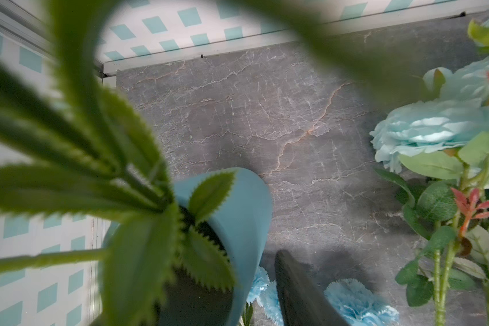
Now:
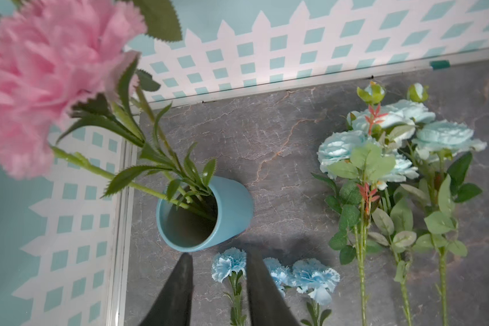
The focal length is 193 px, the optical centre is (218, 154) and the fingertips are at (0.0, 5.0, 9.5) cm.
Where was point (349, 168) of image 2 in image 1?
[445, 163]
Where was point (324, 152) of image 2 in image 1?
[400, 134]
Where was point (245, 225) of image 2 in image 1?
[261, 235]
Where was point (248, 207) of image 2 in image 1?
[267, 207]
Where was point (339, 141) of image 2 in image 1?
[437, 117]
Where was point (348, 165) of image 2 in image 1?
[445, 159]
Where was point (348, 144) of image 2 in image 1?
[458, 123]
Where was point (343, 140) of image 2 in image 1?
[448, 115]
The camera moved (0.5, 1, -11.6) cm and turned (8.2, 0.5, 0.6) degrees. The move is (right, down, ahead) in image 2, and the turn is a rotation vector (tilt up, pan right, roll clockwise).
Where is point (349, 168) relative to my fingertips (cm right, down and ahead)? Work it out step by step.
Same point in image 1: (445, 163)
Lens distortion: small
With the camera's turn undone = (445, 163) rotated by (-8.2, -0.5, -0.6) degrees = (445, 188)
Parallax in x = 445 - 349 = 96 px
Pixels from centre = 445 - 218 = 227 px
Depth = (focal length * move right - pixels from centre * move ahead) / parallax = (193 * 0.5 - 227 * (-11.6)) / 96 = (96.5 - (-2633.2)) / 96 = 2729.7 / 96 = 28.4 cm
Right of the camera ≈ 19.3 cm
Down from the camera ≈ 1.9 cm
Offset = (right, down, depth) - fingertips = (19.3, 1.9, 28.4) - (0.0, 5.0, 9.5) = (19.3, -3.1, 18.9) cm
Between the fingers? no
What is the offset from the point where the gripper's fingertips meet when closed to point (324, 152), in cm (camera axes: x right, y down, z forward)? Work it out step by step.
Same point in image 1: (400, 134)
Lens distortion: small
With the camera's turn undone = (400, 134) rotated by (-8.2, -0.5, -0.6) degrees = (396, 160)
Parallax in x = 396 - 324 = 72 px
Pixels from centre = 396 - 218 = 178 px
Depth = (focal length * move right - pixels from centre * move ahead) / parallax = (193 * 0.5 - 178 * (-11.6)) / 72 = (96.5 - (-2064.8)) / 72 = 2161.3 / 72 = 30.0 cm
Right of the camera = (x - centre x) * depth / focal length = (324 - 218) * 30.0 / 193 = 16.5 cm
Down from the camera = (y - centre y) * depth / focal length = (152 - 154) * 30.0 / 193 = -0.3 cm
Offset = (right, down, depth) - fingertips = (16.5, -0.3, 30.0) - (0.0, 5.0, 9.5) = (16.5, -5.3, 20.5) cm
Between the fingers? no
